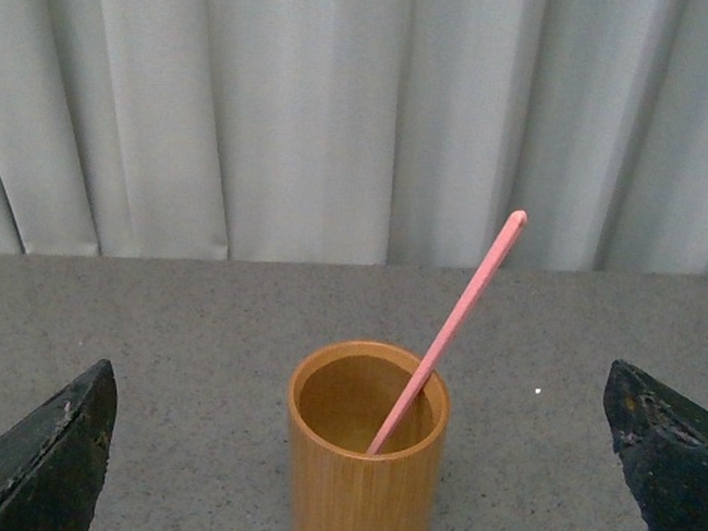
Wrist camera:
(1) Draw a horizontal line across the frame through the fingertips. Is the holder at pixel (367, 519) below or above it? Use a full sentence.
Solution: In the frame, the holder at pixel (367, 519) is below the fingertips.
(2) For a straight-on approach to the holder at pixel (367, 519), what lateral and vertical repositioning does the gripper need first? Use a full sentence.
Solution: For the TCP to aim directly at the holder, the required in-plane correction is 2.5 centimeters to the right and 19.8 centimeters down.
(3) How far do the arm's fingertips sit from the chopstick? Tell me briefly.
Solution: Distance from the fingertips to the chopstick: 21.6 centimeters.
